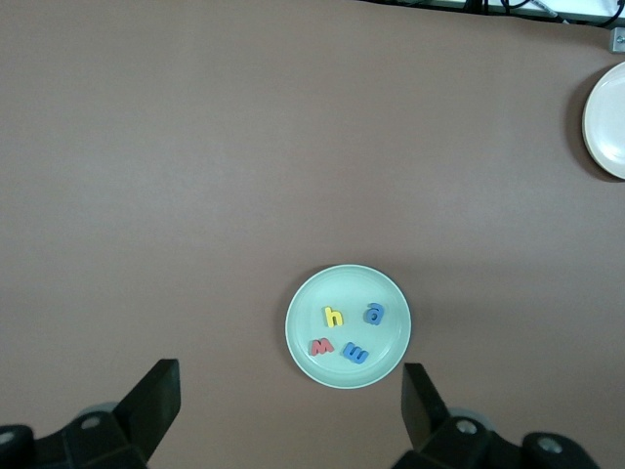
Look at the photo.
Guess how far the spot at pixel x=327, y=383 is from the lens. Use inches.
roughly 23.6 inches
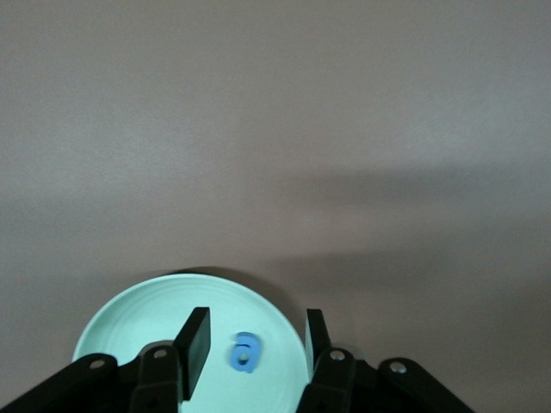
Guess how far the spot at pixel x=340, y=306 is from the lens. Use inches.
roughly 11.9 inches
